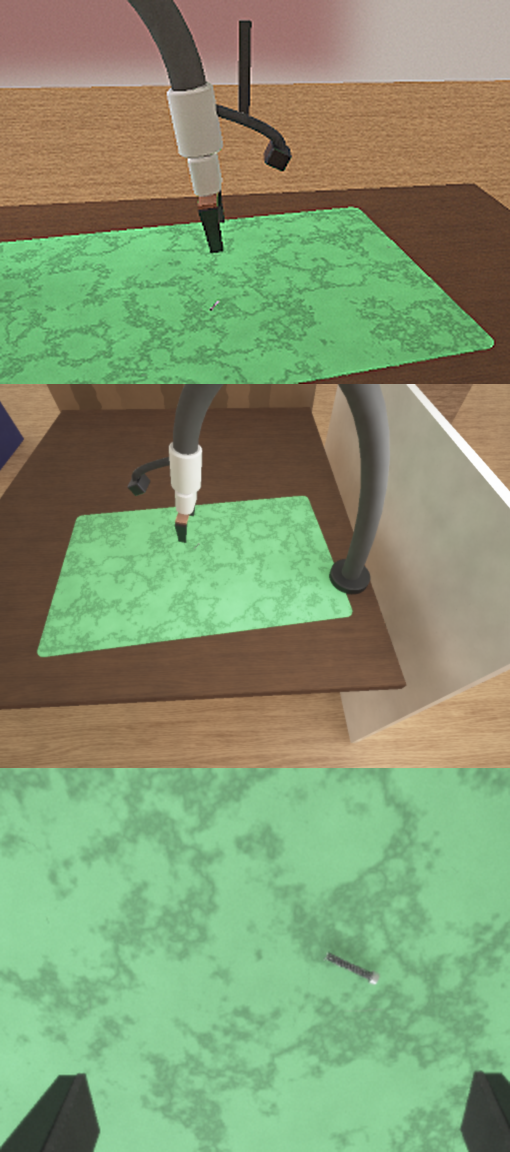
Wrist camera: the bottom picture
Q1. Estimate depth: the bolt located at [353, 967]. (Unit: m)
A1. 0.198 m

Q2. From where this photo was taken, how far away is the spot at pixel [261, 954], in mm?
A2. 200 mm

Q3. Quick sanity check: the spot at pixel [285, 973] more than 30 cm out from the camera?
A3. Nope

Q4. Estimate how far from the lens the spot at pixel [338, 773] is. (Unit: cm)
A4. 18.0 cm

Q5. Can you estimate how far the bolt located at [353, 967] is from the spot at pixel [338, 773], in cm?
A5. 6.2 cm

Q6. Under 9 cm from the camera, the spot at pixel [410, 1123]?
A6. Nope

